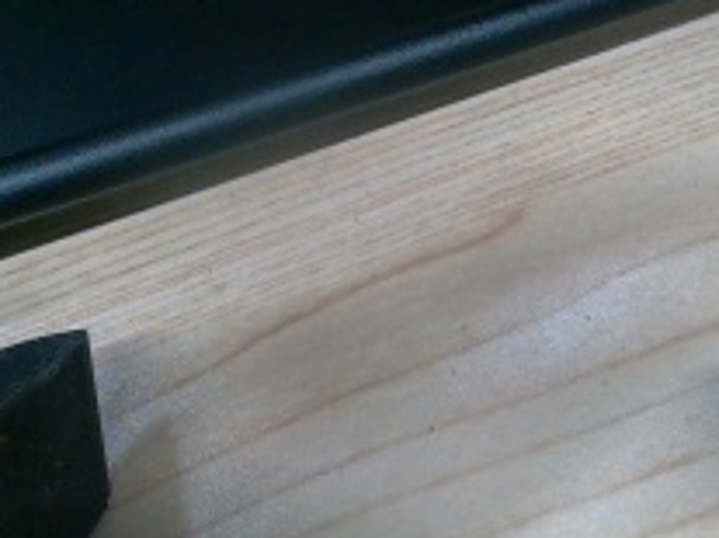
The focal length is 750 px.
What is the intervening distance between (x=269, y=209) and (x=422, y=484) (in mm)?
52

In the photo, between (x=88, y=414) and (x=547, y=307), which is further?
(x=547, y=307)

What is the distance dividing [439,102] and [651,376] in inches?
2.50

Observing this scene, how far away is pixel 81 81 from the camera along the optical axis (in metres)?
0.14

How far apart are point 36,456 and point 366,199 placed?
70 mm

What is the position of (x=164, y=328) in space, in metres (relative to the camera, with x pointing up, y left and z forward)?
(-0.009, 0.030, 0.116)

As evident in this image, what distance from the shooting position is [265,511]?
102mm

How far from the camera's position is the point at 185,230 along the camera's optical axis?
12.5 centimetres

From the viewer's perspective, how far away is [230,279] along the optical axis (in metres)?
0.12

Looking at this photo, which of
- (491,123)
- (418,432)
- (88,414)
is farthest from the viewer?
(491,123)

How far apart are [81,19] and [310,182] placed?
5.8 centimetres

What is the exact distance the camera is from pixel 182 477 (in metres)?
0.10

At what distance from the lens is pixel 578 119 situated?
138 mm

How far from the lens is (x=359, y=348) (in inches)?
4.50

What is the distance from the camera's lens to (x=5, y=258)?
0.12m

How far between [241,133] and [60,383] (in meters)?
0.05

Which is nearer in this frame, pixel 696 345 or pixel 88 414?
pixel 88 414

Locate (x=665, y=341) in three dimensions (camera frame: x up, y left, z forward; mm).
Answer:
(-11, -47, 115)

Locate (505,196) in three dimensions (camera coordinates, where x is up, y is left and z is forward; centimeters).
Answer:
(1.2, -2.5, 12.8)

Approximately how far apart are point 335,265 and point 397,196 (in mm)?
17

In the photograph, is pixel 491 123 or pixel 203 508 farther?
pixel 491 123

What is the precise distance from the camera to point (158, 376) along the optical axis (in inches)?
4.41

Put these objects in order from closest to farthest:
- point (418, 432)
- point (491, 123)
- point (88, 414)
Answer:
point (88, 414) → point (418, 432) → point (491, 123)
